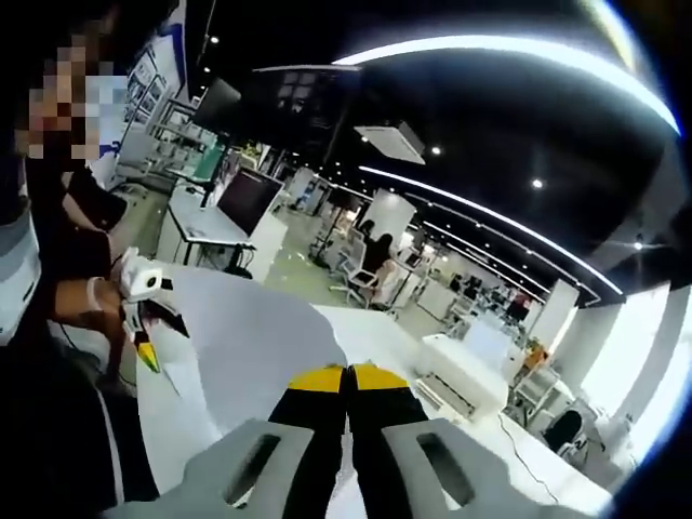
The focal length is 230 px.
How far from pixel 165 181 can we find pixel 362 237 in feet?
12.81

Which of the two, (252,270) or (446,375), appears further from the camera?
(252,270)

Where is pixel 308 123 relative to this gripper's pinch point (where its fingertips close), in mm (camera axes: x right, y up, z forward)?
(-138, 515, 518)

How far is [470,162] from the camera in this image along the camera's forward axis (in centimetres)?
282.1

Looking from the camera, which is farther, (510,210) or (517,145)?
(510,210)

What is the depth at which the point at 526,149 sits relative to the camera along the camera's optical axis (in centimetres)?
176.3

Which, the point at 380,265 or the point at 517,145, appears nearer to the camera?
the point at 517,145

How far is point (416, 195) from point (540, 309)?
4.24 metres

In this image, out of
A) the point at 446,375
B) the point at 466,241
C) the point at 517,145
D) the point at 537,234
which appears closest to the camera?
the point at 446,375

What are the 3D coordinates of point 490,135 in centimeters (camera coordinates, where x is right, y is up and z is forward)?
(171.0, 151.3, 199.8)

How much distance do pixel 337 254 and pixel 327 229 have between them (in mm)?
752

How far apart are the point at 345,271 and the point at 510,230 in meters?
3.83

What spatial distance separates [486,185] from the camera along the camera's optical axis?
3.13 meters

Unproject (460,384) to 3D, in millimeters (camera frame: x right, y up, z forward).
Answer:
(416, -448, 673)

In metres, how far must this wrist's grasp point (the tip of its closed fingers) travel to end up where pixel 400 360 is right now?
0.83

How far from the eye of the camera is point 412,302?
18.986ft

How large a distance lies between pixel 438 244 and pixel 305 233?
3.30 m

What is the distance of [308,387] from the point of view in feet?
0.27

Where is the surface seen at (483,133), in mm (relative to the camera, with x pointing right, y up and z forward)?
(1645, 1550, 2040)

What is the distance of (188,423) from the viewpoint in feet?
0.76

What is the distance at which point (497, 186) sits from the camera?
2899 mm

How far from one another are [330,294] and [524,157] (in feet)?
11.01

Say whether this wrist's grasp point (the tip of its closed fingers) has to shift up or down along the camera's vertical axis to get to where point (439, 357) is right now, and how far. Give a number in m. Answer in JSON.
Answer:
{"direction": "down", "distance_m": 0.296}

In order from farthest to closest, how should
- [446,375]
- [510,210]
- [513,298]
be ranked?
[513,298]
[510,210]
[446,375]

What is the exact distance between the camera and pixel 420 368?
2.619 ft

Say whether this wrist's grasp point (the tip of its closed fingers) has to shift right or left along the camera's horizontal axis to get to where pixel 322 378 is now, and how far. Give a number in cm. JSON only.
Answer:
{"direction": "left", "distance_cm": 2.2}

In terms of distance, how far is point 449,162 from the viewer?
10.514ft
